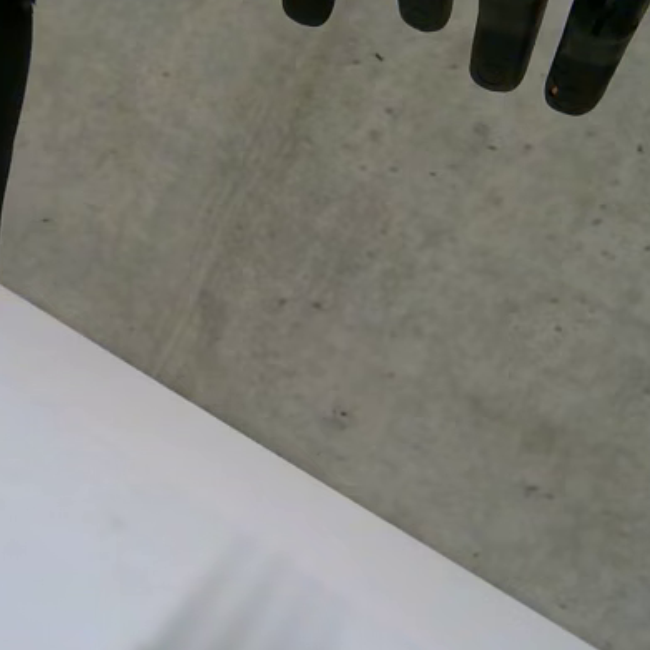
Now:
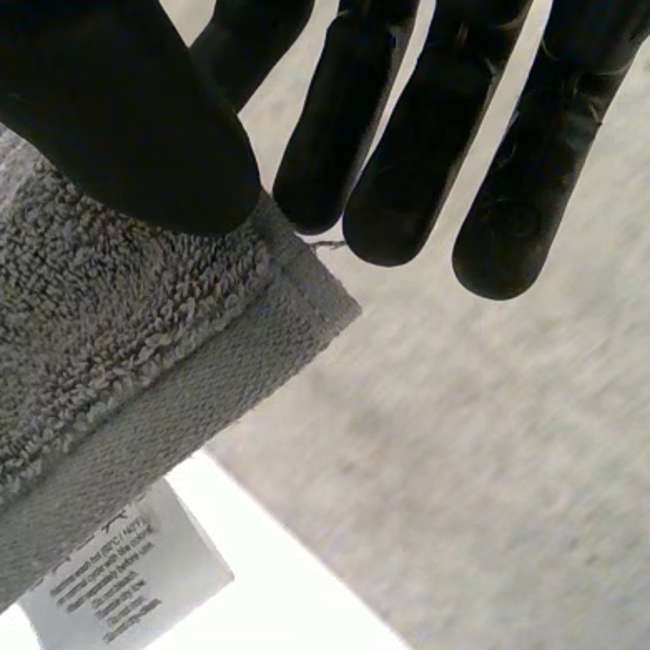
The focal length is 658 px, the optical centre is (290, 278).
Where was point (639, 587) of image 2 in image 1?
out of view
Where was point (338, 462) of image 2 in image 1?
[518, 488]
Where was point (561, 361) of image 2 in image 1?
out of view
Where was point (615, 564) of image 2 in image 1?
out of view
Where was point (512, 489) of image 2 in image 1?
out of view
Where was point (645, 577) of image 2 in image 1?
out of view
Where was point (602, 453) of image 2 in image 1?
out of view
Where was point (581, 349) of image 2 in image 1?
out of view
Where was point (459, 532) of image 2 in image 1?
out of view
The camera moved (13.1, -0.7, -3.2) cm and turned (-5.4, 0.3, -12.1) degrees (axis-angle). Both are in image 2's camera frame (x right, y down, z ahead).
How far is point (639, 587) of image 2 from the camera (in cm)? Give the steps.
Match in image 1: out of view, so can't triangulate
Depth by eye ≈ 62.7 cm
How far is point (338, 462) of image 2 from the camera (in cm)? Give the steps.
Match in image 1: (518, 488)
Lens distortion: small
Corrected for the turn = (518, 488) rotated by (5.4, -0.3, 12.1) degrees = (467, 463)
Disparity in x = 467 - 338 = 129 px
Pixels from centre = 467 - 290 = 177 px
Depth = (focal length * move right - pixels from centre * move ahead) / disparity = (658 * 13.1 - 177 * (-3.2)) / 129 = (8619.8 - (-566.4)) / 129 = 9186.2 / 129 = 71.2 cm
